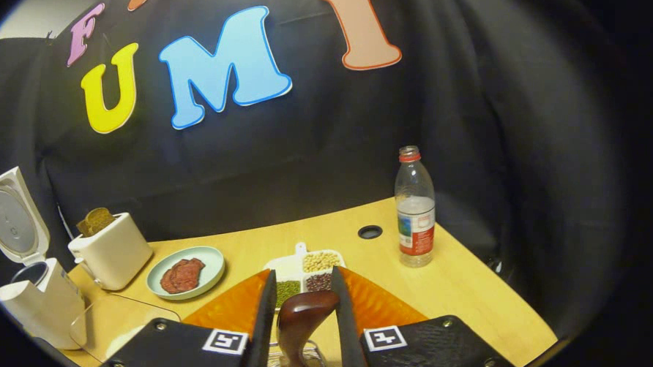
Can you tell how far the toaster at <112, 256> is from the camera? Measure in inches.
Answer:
14 in
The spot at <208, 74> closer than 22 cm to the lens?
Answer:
No
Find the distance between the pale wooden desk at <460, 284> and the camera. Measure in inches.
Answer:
12 in
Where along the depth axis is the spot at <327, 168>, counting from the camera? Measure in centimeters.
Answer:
59 cm
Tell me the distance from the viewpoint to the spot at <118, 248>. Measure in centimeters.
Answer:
40 cm
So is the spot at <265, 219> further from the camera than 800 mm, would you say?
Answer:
No
